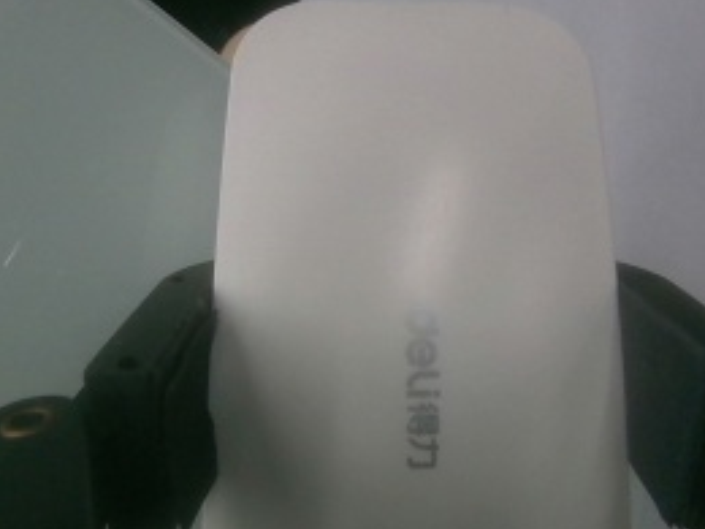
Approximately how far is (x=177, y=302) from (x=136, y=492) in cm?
2.7

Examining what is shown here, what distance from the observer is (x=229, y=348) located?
0.284ft

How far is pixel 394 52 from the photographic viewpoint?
0.094 m

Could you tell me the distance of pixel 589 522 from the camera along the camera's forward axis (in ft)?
0.265

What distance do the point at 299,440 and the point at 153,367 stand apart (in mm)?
26

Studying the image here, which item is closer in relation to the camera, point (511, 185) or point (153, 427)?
point (153, 427)

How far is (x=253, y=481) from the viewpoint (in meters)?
0.084

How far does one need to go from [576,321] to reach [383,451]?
1.32 inches

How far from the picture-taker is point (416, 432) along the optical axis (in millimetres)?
83

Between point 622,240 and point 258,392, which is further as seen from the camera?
point 622,240

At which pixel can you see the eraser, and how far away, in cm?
(413, 210), 8.8 cm

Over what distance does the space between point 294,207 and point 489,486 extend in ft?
0.161

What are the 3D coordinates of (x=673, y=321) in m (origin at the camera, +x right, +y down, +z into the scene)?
(0.042, 0.007, 0.076)

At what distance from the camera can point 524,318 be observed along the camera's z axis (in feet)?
0.277

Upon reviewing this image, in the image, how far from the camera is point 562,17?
12.80 inches

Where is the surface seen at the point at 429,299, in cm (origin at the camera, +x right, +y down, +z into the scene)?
(1.1, 0.5, 8.5)

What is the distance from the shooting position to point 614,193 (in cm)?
25.2

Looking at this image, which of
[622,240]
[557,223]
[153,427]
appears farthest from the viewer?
[622,240]
